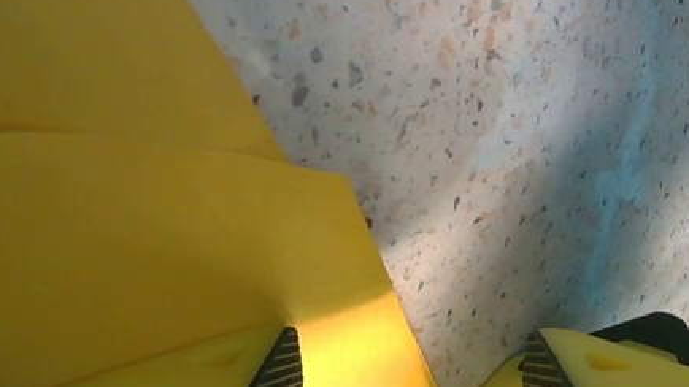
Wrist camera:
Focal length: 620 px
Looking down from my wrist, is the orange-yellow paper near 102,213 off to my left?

yes

